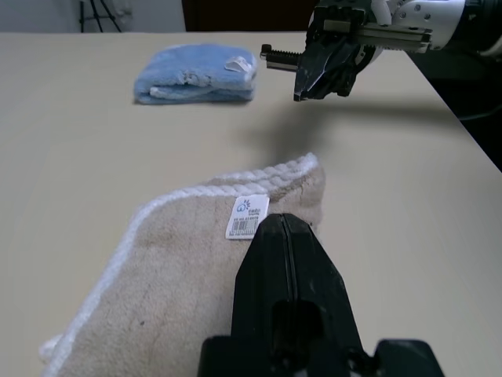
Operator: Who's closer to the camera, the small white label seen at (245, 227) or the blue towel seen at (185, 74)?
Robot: the small white label
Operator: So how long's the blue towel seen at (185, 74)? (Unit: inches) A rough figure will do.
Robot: 6 in
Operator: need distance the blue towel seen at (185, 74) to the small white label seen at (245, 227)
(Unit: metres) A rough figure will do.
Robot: 0.29 m
